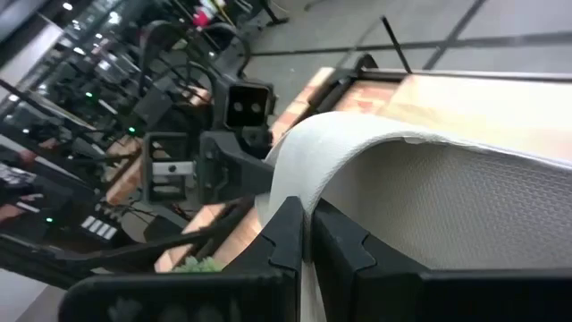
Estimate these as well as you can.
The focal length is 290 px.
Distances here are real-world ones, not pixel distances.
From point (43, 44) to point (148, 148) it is 489 cm.
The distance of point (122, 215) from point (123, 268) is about 118 cm.
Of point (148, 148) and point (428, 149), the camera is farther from point (148, 148).
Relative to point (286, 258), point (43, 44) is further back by 370 cm.
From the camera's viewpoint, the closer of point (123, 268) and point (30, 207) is point (123, 268).
